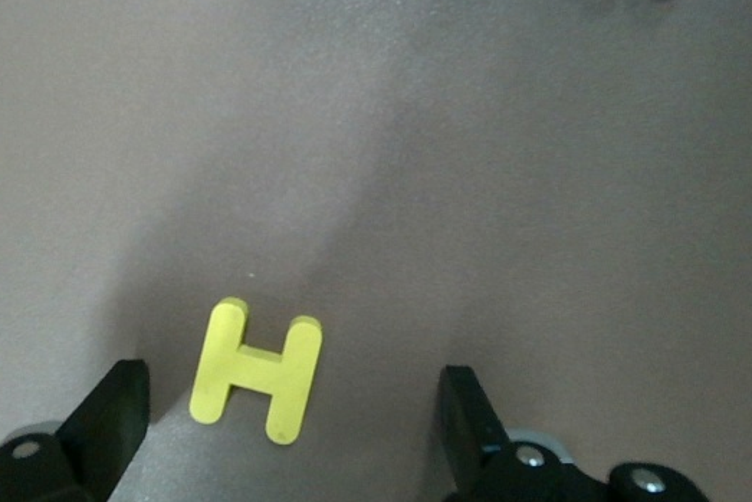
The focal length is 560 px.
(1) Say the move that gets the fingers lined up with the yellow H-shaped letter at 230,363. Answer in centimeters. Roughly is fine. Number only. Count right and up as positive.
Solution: (-1, 2)
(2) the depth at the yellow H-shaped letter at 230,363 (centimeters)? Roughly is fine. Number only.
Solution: 14
